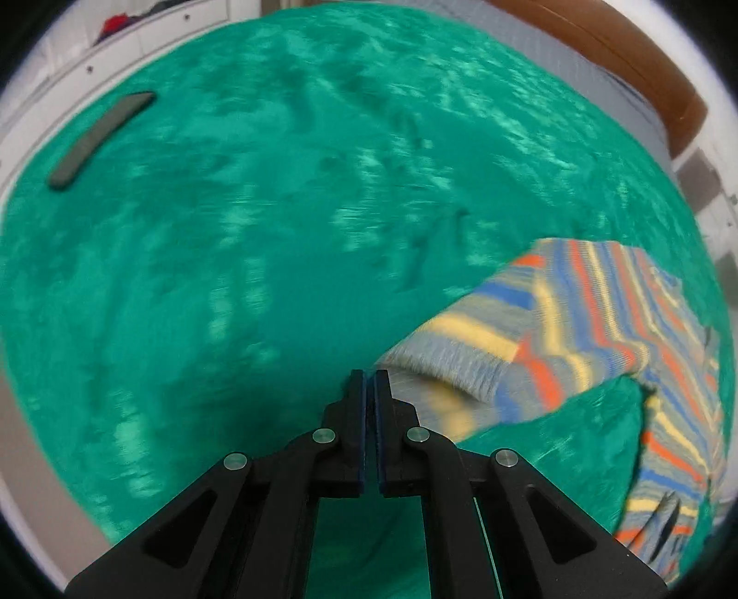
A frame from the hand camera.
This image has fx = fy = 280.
The spot at pixel 231,131 sits 15.6 centimeters from the camera.
The estimated distance from the spot at pixel 171,278 to the spot at pixel 217,87 is 21.0 centimeters.
The spot at pixel 380,198 lies at roughly 14.9 centimeters from the camera.
In this photo, of the spot at pixel 325,349 and the spot at pixel 324,445, the one closer to the camera is the spot at pixel 324,445.
